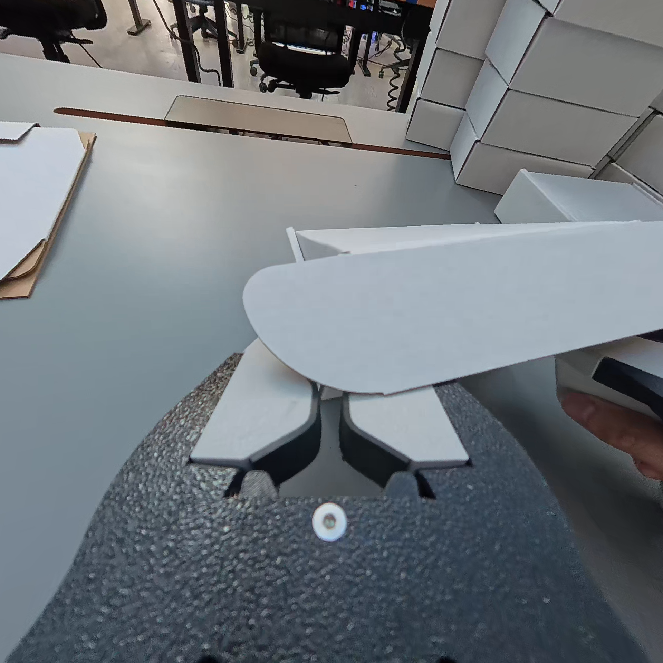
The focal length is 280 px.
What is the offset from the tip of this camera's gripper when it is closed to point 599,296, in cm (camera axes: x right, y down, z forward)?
(9.5, -0.1, -4.5)

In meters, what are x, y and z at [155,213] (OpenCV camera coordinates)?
(-0.162, -0.109, 0.256)

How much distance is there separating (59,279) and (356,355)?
240 millimetres

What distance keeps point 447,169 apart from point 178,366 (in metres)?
0.439

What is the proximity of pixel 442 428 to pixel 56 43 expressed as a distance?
2638 mm

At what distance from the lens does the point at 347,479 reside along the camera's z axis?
15.4 cm

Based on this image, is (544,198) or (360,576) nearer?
(360,576)

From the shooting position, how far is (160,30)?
3016 millimetres

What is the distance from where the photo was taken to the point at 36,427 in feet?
0.478

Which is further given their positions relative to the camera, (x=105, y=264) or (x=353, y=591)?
(x=105, y=264)

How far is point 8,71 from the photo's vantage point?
1.229 ft

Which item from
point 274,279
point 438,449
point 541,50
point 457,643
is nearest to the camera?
point 457,643

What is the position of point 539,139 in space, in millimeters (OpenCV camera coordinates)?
(246, -226, 328)

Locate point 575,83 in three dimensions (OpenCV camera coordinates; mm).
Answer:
(248, -253, 283)

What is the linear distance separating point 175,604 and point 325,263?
81 mm

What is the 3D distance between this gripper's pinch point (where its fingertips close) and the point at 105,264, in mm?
192

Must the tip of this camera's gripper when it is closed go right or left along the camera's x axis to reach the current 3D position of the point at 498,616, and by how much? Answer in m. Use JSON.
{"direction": "right", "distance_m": 0.024}

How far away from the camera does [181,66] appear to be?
2.517 metres

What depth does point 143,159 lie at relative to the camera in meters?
0.305

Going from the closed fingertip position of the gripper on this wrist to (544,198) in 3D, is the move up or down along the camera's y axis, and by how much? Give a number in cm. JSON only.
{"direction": "up", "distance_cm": 12.5}

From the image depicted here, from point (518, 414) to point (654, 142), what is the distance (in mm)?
395

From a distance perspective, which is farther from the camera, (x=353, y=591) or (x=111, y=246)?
(x=111, y=246)

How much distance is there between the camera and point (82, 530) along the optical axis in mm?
126

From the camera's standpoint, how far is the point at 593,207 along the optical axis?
280 mm

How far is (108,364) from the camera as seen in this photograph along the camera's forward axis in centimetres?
17.0

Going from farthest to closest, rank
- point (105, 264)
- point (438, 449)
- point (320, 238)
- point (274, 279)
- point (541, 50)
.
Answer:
point (541, 50) > point (105, 264) > point (320, 238) > point (274, 279) > point (438, 449)

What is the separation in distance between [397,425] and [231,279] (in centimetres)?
19.4
